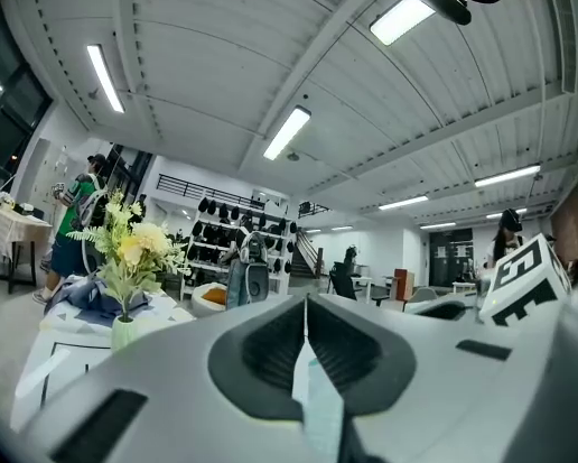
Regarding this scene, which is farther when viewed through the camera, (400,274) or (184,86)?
(400,274)

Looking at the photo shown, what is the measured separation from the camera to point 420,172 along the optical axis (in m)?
2.513

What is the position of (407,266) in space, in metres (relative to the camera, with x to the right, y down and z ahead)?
(3.442, 1.101, 4.303)

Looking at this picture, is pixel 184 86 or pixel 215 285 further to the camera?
pixel 215 285

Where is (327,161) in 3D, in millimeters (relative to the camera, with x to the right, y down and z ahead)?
(724, -1313, 2969)

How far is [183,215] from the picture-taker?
259.83 inches

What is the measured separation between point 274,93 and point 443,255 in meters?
6.317

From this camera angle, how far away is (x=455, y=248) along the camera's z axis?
395.2 centimetres

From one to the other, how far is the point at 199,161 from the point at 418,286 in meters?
6.973

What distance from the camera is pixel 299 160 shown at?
3.087m

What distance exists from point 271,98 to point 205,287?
2869 mm

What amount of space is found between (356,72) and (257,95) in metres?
1.215

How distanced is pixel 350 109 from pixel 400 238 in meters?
4.045

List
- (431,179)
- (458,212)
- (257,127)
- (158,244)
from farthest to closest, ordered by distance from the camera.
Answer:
1. (458,212)
2. (431,179)
3. (257,127)
4. (158,244)

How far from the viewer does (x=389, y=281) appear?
14.795 ft

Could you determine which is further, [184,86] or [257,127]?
[257,127]

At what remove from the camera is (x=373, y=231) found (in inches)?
193.79

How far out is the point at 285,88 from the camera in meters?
1.381

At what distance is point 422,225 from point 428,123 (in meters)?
3.923

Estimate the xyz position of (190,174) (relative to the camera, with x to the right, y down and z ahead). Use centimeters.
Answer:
(-386.4, -214.7, 594.0)

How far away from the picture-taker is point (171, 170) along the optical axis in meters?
5.803

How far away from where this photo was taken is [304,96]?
1635 millimetres

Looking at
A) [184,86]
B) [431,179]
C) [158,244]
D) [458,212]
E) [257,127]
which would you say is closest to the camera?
[158,244]
